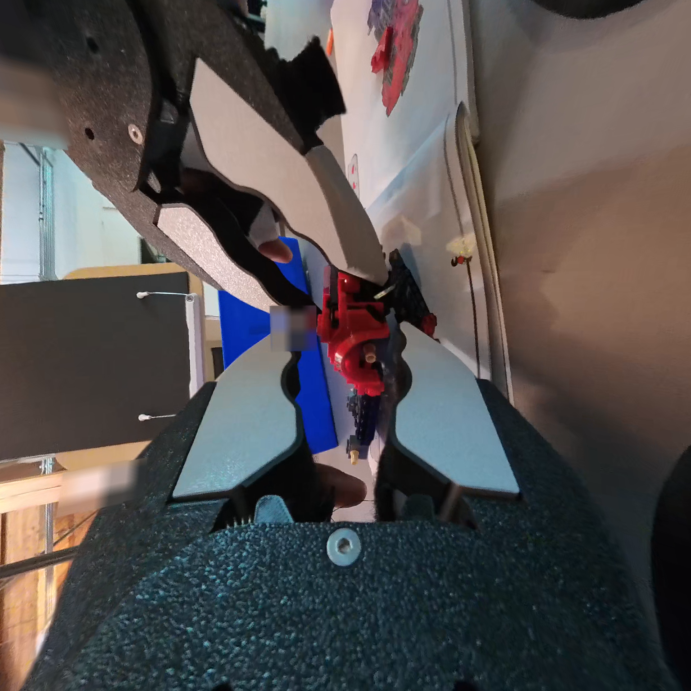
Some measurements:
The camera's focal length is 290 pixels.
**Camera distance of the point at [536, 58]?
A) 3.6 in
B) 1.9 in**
A)

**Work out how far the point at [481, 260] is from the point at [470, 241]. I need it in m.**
0.010 m

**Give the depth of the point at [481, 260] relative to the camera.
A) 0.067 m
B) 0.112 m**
B)

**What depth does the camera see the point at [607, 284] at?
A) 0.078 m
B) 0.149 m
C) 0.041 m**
A)

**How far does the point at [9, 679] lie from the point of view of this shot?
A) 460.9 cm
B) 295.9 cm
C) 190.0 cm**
B)

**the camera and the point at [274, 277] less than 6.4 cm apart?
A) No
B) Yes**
A)

